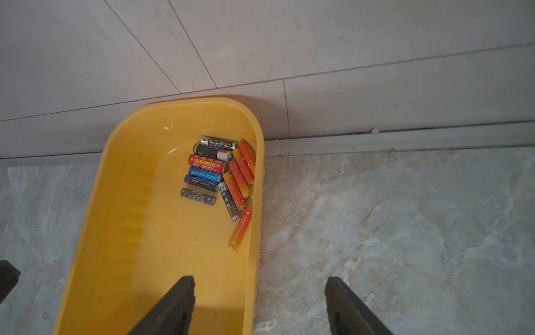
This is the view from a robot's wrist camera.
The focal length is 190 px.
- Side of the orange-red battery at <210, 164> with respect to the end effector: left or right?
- left
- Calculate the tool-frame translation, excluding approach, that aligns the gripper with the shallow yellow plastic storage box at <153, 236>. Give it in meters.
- left 0.132m, down 0.077m
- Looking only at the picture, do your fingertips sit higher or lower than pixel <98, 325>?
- higher
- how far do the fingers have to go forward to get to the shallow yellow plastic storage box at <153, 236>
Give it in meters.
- 0.113m
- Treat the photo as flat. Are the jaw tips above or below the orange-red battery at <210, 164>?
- below
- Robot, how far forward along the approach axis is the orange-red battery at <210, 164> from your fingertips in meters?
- 0.144m
